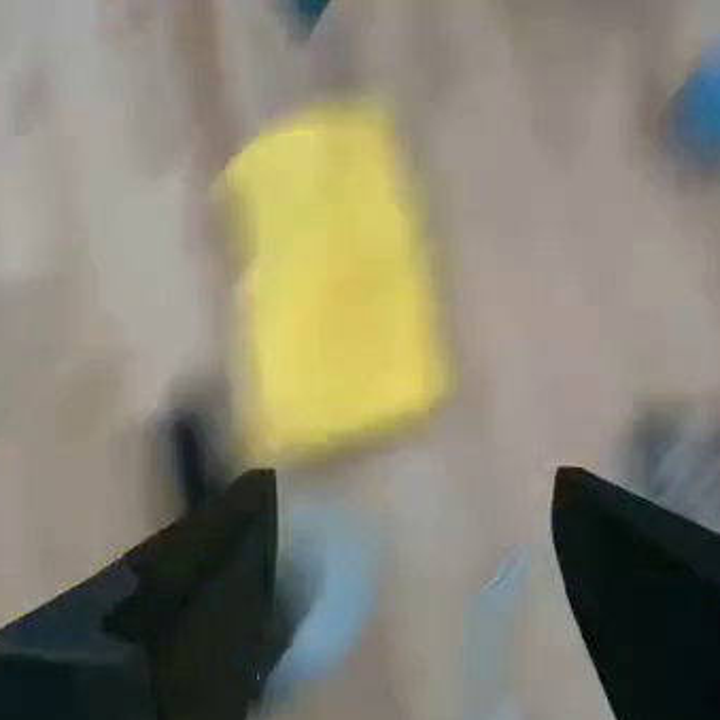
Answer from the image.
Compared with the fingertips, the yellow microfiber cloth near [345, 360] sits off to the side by 2.0 centimetres to the left.
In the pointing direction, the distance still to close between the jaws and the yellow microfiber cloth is 28.4 centimetres.
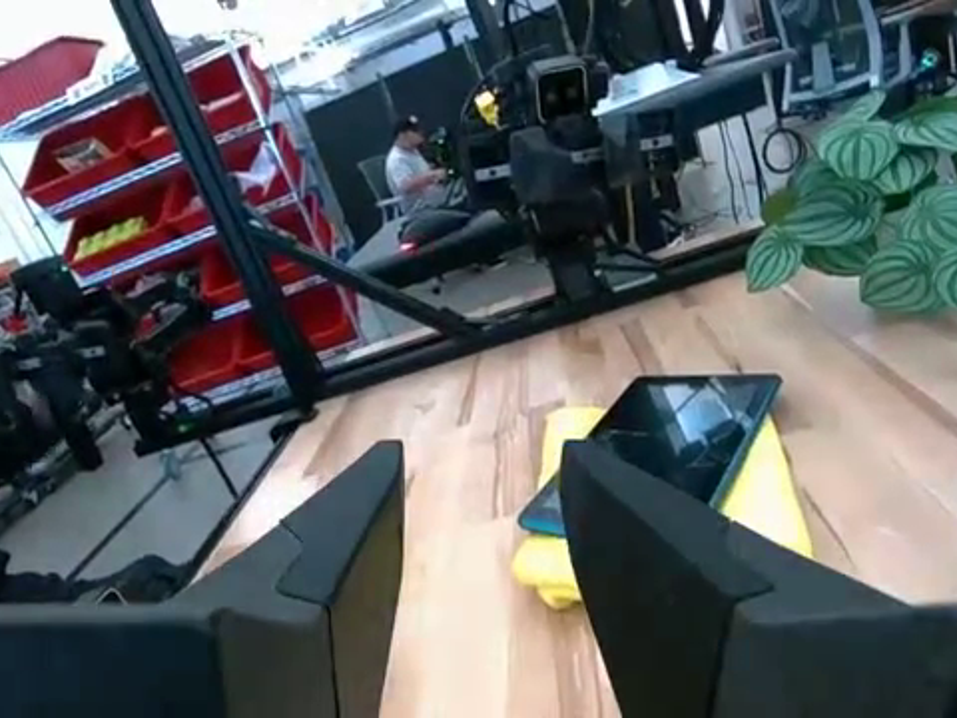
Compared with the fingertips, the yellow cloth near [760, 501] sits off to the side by 16.6 centimetres to the right.
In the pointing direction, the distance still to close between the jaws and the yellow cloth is 20.2 centimetres.
